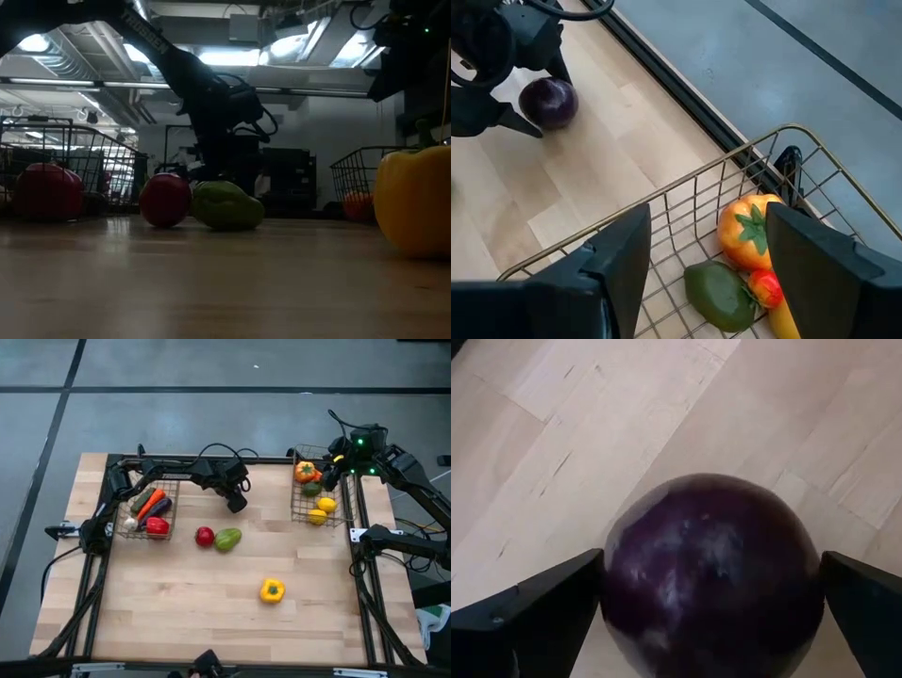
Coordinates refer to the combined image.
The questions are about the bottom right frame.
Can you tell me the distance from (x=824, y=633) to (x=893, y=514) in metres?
0.06

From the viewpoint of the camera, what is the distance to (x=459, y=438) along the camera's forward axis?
0.430 ft

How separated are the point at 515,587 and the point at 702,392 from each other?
3.97 inches

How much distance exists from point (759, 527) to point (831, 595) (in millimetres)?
42

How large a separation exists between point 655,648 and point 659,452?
0.08 m

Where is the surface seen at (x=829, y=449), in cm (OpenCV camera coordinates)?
(6.4, -2.5, 12.5)

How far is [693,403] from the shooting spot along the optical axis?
12.9cm

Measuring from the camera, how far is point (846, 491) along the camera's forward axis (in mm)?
123

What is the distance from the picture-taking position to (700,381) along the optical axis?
129 millimetres

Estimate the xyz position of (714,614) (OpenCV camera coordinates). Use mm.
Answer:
(9, 25, 72)

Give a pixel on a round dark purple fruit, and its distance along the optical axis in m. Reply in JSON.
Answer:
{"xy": [710, 573], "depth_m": 0.073}

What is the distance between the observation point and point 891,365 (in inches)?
5.00

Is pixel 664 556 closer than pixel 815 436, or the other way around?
pixel 664 556

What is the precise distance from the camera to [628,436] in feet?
0.42

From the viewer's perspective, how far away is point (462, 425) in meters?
0.13

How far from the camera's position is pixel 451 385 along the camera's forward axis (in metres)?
0.13
